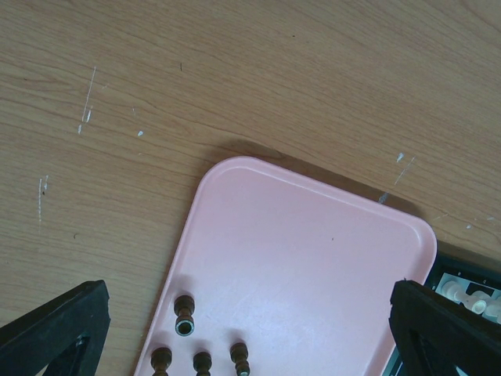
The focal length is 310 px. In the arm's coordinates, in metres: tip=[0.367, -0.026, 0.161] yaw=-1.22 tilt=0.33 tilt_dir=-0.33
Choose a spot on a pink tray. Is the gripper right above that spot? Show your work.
Pink tray: at (290, 262)
Where the gripper would land: (209, 201)
Offset right in the image ≈ 0.066 m
Offset up in the image ≈ -0.055 m
Image right, in the arm's axes = (cos(yaw), sin(yaw)) = (cos(-1.22), sin(-1.22)) = (0.344, -0.939)
Image up, in the arm's axes = (-sin(yaw), cos(yaw)) = (0.939, 0.344)
Move = offset right × image right + offset up × image up = 0.066 × (0.344, -0.939) + (-0.055) × (0.939, 0.344) = (-0.029, -0.081) m
Target = tip + move = (0.367, -0.026) + (-0.029, -0.081) = (0.338, -0.107) m
Distance to move = √((-0.029)² + (-0.081)²) = 0.086 m
Lined up (within 0.02 m)? 0.086 ≥ 0.02, so no
